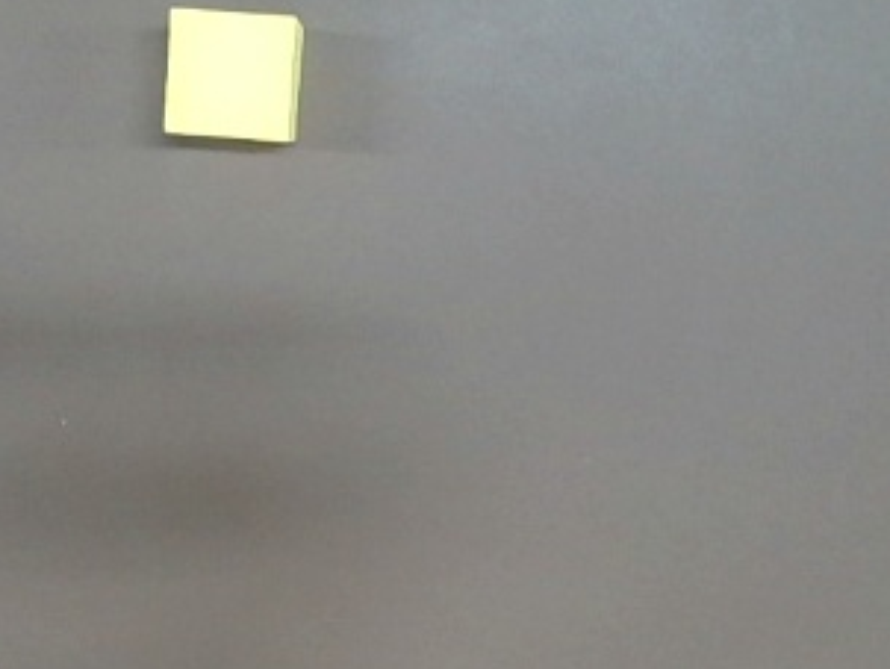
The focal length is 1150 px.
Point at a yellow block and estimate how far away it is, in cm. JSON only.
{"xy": [228, 57], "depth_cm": 55.3}
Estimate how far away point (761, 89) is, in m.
0.606
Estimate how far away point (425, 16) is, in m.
0.603
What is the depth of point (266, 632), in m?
0.674
